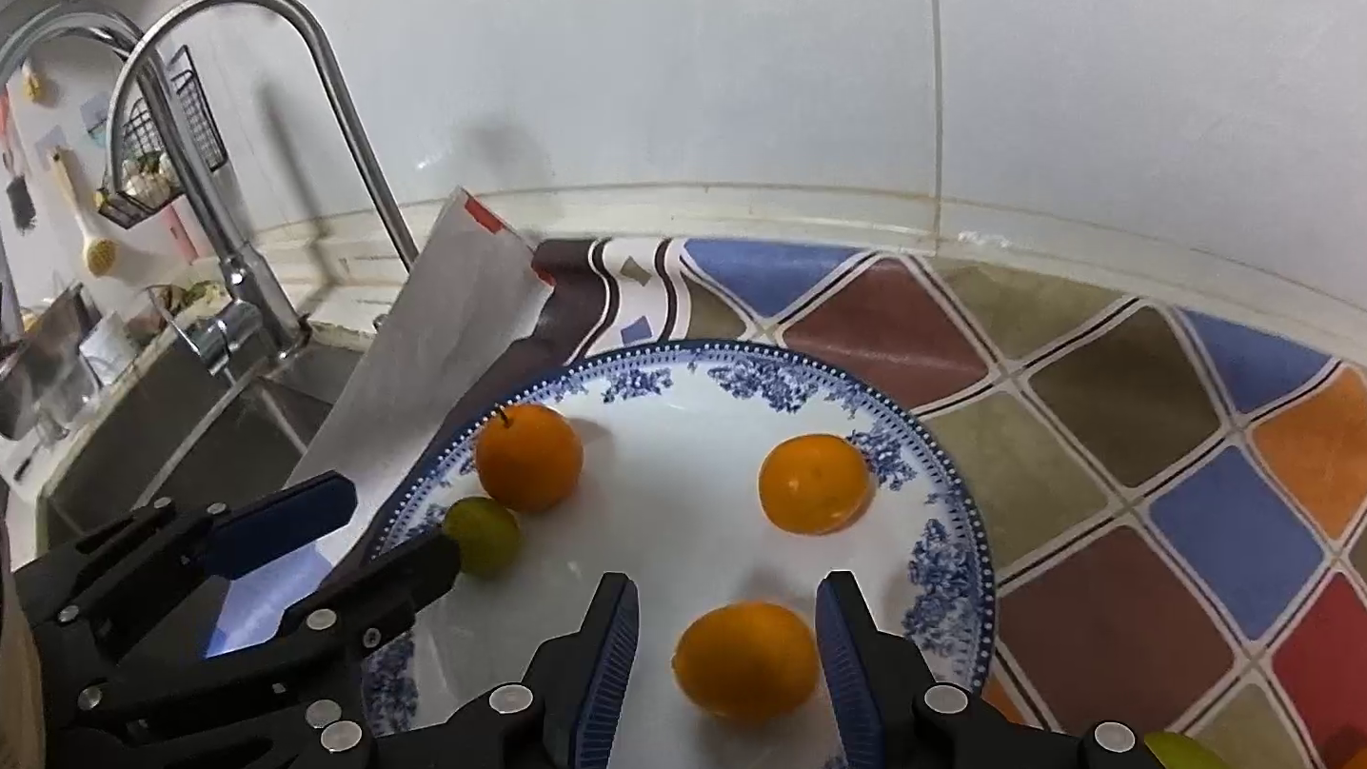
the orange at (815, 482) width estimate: 3.6 cm
